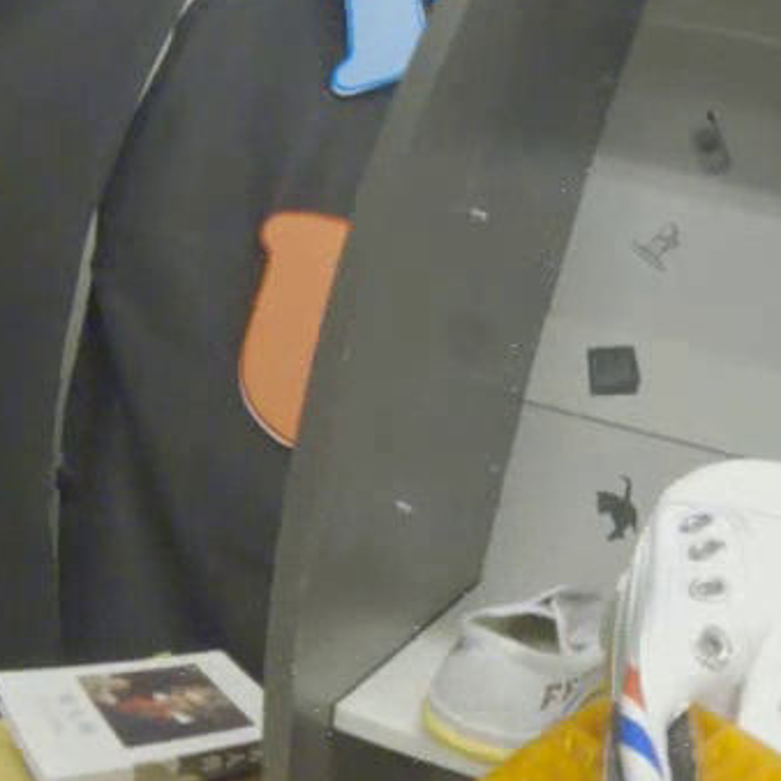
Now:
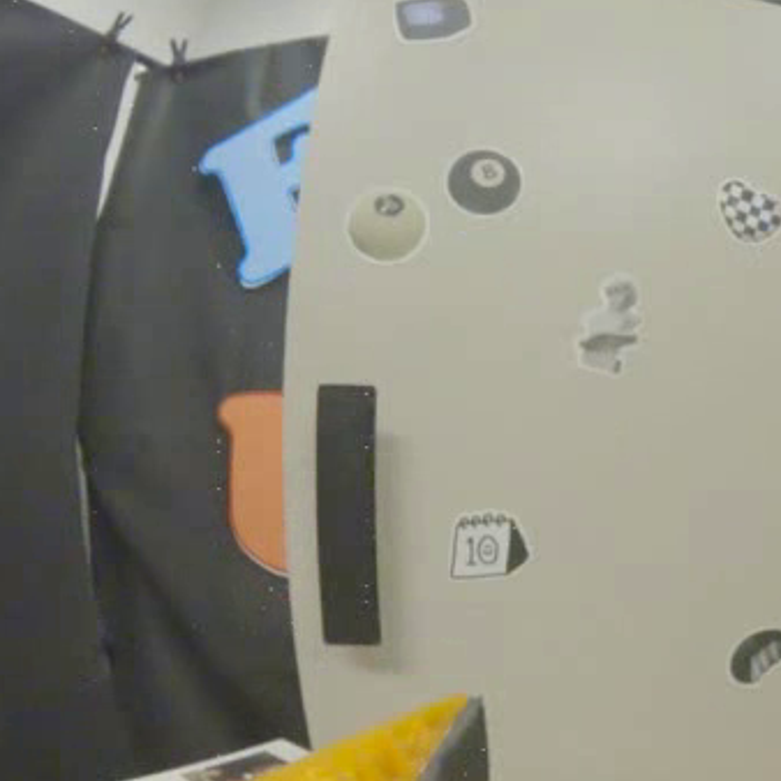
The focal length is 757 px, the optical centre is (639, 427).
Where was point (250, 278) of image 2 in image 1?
[346, 84]
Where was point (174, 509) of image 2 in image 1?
[178, 338]
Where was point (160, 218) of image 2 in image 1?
[261, 9]
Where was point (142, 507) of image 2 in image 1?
[142, 328]
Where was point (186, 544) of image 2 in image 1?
[181, 378]
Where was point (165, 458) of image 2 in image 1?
[185, 271]
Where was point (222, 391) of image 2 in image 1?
[275, 206]
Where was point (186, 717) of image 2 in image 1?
[128, 586]
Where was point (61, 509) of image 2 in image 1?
[50, 315]
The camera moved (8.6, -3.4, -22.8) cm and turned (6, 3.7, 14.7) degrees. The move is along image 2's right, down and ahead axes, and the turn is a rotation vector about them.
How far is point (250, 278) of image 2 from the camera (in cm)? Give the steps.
In image 1: (346, 84)
Lens distortion: too large to triangulate
Depth ≈ 106.1 cm
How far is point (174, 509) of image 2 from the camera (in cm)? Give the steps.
In image 1: (178, 338)
Lens distortion: too large to triangulate
Depth ≈ 101.3 cm
